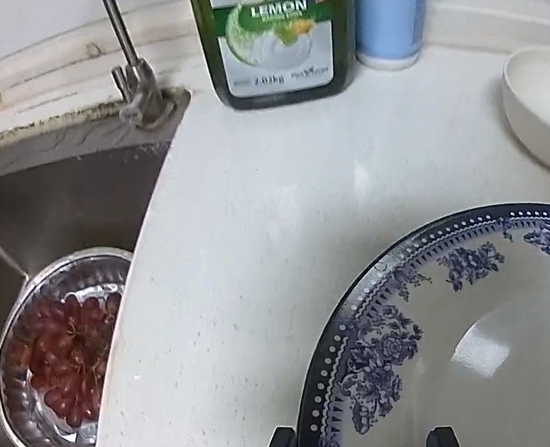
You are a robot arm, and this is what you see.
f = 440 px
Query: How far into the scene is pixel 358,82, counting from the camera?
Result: 0.35 m
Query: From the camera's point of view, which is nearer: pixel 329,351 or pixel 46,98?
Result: pixel 329,351
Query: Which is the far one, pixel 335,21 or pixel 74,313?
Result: pixel 74,313
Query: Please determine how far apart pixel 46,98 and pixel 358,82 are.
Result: 0.34 m
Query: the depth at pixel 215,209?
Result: 0.28 m
